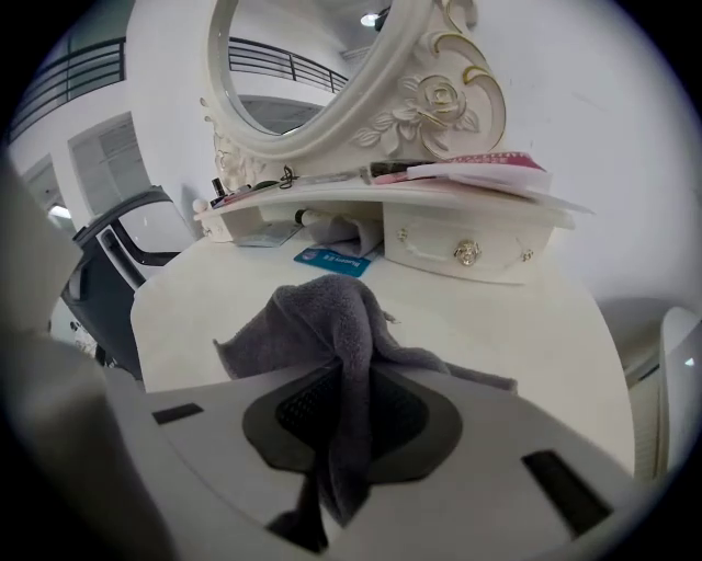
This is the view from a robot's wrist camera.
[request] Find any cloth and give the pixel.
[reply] (328, 319)
